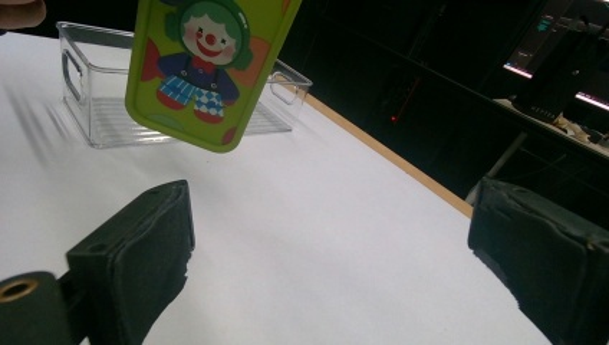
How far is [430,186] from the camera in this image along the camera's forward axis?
0.514m

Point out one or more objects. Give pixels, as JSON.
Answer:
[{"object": "bin", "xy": [108, 108]}]

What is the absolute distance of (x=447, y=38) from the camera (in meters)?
1.617

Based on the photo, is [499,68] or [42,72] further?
[499,68]

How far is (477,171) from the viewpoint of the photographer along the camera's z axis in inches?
61.86

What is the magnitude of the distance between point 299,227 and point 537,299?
8.67 inches

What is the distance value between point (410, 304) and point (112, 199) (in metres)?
0.246

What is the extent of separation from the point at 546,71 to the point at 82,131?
129.4 centimetres

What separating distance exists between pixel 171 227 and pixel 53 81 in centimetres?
36.6

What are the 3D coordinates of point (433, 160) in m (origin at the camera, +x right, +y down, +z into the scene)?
(0.729, -0.073, 1.743)

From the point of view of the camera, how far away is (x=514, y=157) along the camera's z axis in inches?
57.94

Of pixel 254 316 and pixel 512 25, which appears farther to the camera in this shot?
pixel 512 25

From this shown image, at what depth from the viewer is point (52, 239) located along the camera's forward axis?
0.623 ft

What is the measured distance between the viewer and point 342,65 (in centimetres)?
171.2

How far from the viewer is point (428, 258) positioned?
31.4cm

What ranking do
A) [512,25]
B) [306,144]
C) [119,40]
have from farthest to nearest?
[512,25] → [306,144] → [119,40]

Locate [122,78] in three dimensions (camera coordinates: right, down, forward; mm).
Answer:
(-148, -78, 255)

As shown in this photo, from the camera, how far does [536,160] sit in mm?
1434
